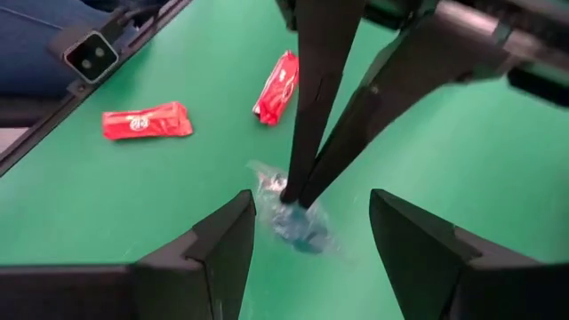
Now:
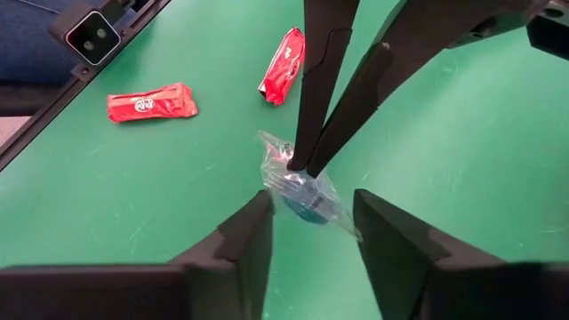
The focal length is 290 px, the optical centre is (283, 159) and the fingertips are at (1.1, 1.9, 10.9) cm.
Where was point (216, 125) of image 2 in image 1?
[210, 145]
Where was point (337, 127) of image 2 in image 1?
[329, 162]
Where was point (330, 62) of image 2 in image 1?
[322, 101]
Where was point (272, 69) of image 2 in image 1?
[266, 91]
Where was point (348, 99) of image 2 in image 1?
[339, 137]
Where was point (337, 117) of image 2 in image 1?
[329, 153]
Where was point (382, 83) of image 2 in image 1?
[371, 123]
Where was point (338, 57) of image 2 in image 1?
[330, 97]
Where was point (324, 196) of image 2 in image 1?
[317, 228]
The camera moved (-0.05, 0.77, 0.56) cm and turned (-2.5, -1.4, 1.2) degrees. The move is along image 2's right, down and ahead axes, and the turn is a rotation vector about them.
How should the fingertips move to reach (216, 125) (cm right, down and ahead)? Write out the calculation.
In image 1: (210, 145)
Lens distortion: small
Corrected for the turn = (210, 145) rotated by (2.5, 1.4, -1.2) degrees = (217, 134)
Disparity in y = 134 − 125 = 9 px, too small to triangulate
Depth ≈ 29.4 cm
Right of the camera = (x − centre x) × depth / focal length = (216 − 283) × 29.4 / 290 = -6.8 cm
Down from the camera = (y − centre y) × depth / focal length = (125 − 159) × 29.4 / 290 = -3.4 cm
Offset = (right, down, depth) − fingertips = (-6.8, -3.4, 29.4) − (1.1, 1.9, 10.9) = (-7.9, -5.3, 18.5) cm
Between the fingers? no
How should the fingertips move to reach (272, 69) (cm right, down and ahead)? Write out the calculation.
In image 1: (266, 91)
Lens distortion: small
Corrected for the turn = (266, 91) rotated by (2.5, 1.4, -1.2) degrees = (271, 78)
Disparity in y = 78 − 69 = 9 px, too small to triangulate
Depth ≈ 29.1 cm
Right of the camera = (x − centre x) × depth / focal length = (272 − 283) × 29.1 / 290 = -1.1 cm
Down from the camera = (y − centre y) × depth / focal length = (69 − 159) × 29.1 / 290 = -9.0 cm
Offset = (right, down, depth) − fingertips = (-1.1, -9.0, 29.1) − (1.1, 1.9, 10.9) = (-2.2, -10.9, 18.2) cm
Between the fingers? no
